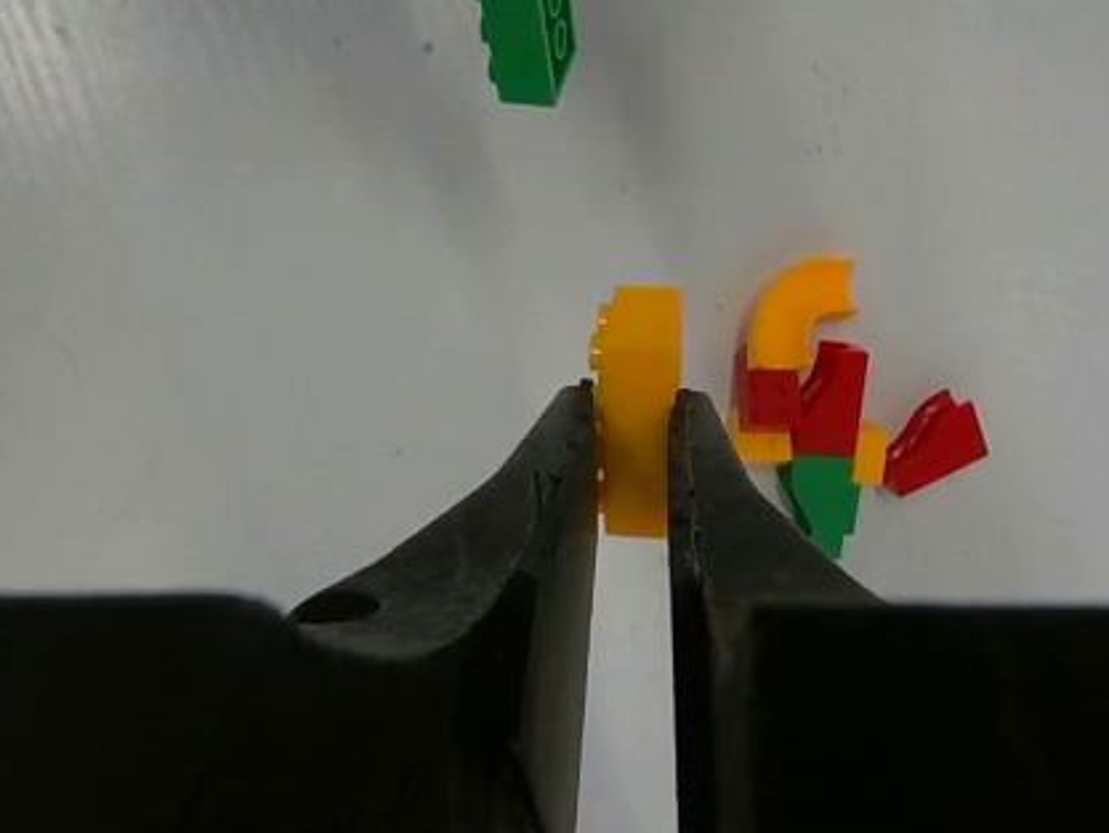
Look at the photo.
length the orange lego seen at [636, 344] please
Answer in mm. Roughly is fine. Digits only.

35

